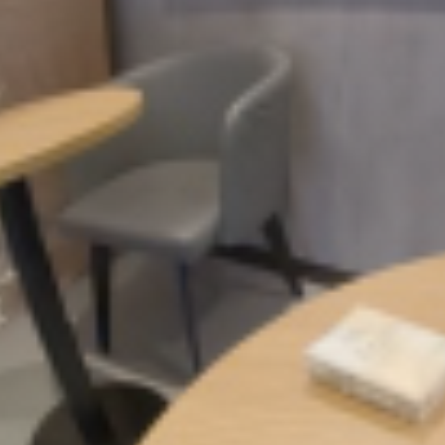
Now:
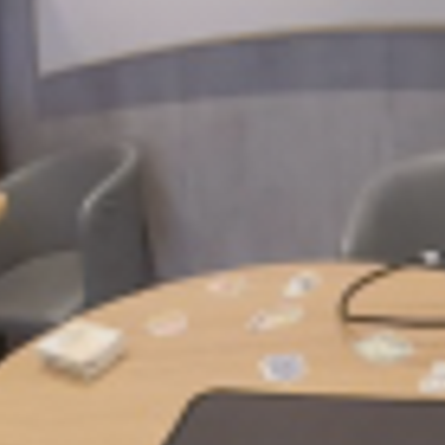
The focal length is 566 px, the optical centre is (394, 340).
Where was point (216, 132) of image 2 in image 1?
[384, 47]
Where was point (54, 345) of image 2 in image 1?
[342, 354]
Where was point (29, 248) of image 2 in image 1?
[146, 153]
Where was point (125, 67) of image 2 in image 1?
out of view
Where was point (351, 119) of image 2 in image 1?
out of view
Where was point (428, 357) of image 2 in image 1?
out of view
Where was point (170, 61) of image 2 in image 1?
out of view
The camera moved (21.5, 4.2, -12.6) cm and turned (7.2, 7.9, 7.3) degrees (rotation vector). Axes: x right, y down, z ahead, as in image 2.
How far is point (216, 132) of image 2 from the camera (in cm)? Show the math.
Same point in image 1: (384, 47)
Lens distortion: too large to triangulate
Estimated depth ≈ 145.9 cm
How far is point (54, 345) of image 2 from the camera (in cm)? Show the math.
Same point in image 1: (342, 354)
Lens distortion: too large to triangulate
Estimated depth ≈ 39.4 cm
